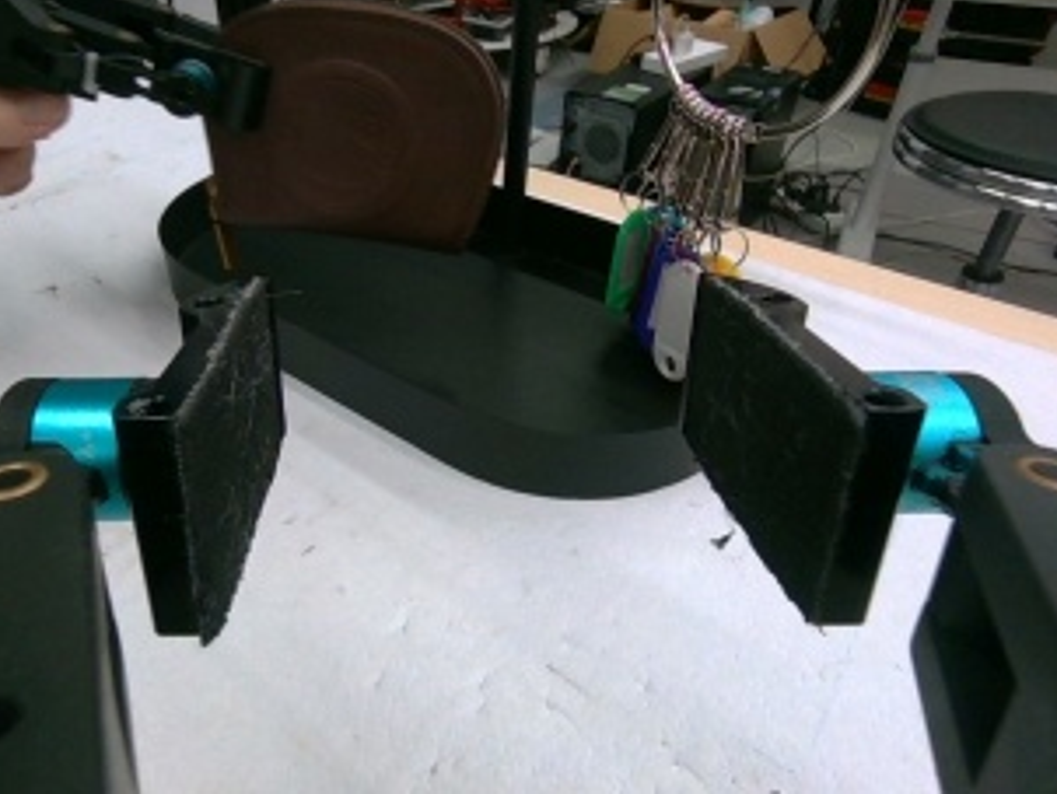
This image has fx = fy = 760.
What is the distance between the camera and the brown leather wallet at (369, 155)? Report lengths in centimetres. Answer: 27.6
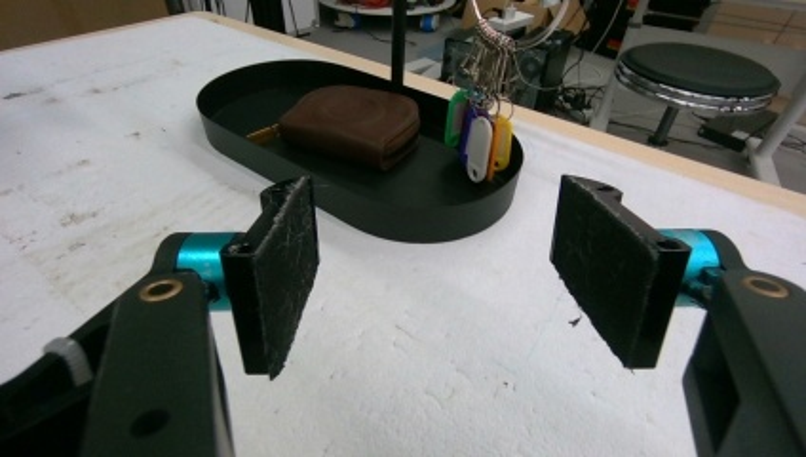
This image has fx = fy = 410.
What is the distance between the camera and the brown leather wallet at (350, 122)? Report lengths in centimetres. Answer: 33.2
